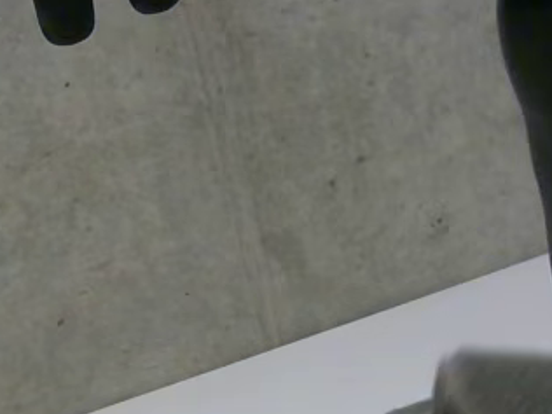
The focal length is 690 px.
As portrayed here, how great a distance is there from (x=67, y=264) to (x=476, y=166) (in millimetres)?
453

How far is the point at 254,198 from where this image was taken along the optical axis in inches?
27.78

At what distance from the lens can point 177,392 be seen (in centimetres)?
67.0

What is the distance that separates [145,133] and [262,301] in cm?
21.3

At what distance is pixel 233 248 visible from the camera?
2.309ft

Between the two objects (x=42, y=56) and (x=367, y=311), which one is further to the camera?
(x=367, y=311)

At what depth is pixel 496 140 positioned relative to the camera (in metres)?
0.80

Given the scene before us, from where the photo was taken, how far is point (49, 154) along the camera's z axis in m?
0.63

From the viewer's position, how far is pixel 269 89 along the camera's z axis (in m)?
0.70

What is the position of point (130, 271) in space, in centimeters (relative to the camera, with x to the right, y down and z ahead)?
(-14.5, 6.4, 66.7)

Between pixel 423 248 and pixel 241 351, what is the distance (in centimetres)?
23.1

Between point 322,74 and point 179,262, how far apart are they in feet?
0.78

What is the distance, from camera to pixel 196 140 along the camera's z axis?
0.68 metres

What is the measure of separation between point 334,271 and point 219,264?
129 millimetres

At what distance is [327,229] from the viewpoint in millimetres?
739

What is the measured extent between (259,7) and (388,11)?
13.7cm

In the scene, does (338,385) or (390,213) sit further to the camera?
(390,213)

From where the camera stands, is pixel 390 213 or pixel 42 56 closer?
pixel 42 56

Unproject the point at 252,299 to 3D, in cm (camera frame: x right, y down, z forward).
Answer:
(-2.6, 9.7, 71.8)

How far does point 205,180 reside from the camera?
0.68 meters

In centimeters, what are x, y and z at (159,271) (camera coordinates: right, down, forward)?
(-11.7, 6.5, 67.9)
